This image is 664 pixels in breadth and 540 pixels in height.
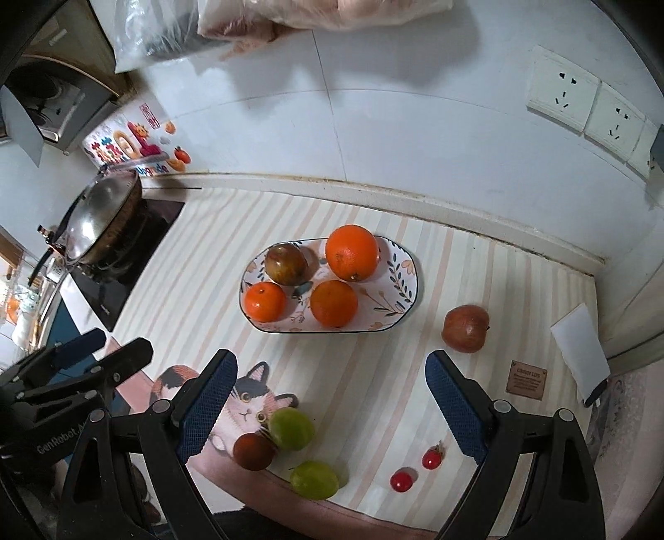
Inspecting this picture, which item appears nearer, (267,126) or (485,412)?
(485,412)

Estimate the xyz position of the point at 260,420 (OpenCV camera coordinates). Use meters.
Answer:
(-0.101, 0.202, 0.325)

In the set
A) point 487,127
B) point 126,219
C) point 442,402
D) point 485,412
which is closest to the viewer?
point 485,412

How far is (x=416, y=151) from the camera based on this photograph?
331 mm

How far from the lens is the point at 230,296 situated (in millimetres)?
434

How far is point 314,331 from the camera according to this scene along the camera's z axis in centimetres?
35.2

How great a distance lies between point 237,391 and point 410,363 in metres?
0.261

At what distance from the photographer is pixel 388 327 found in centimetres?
33.1

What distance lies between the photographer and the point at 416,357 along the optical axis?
1.087 ft

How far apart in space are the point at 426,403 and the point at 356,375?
0.344 ft

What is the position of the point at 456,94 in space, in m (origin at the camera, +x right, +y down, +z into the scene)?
(0.153, -0.227, 0.221)

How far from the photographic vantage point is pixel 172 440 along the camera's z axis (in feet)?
0.183

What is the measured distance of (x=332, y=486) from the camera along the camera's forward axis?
0.787ft

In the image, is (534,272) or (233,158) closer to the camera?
(534,272)

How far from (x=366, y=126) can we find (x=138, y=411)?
65.3 centimetres

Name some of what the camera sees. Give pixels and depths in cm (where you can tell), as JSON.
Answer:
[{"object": "patterned oval plate", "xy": [404, 283], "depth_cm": 36.7}, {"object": "dark red fruit", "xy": [253, 451], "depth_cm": 26.4}, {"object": "dark brownish fruit", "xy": [286, 263], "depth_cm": 36.7}, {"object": "red apple", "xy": [464, 327], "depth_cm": 28.4}, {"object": "small brown label", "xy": [527, 380], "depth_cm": 27.4}, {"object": "lidded wok", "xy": [101, 212]}]

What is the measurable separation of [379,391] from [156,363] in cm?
41.3

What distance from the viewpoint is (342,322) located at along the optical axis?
33.6cm
